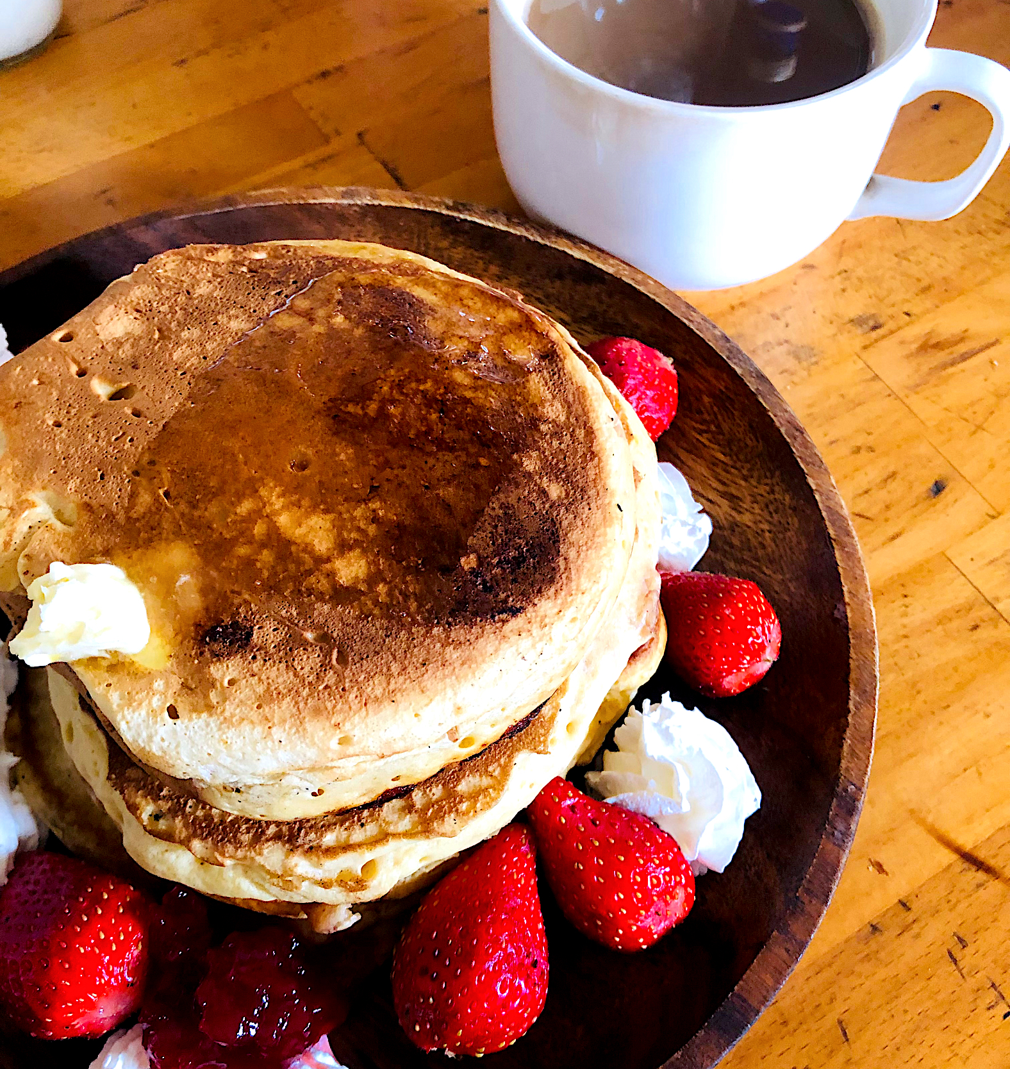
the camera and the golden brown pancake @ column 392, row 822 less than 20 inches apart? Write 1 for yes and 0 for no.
1
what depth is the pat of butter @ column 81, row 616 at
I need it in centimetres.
About 24.1 centimetres.
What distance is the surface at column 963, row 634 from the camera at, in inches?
13.1 inches, roughly.
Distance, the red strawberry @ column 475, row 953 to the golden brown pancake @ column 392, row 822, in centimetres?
Around 2.9 centimetres, point to point.
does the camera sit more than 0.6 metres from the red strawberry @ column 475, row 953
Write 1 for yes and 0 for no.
0
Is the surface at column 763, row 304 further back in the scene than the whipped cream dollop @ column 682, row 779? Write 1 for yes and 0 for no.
1
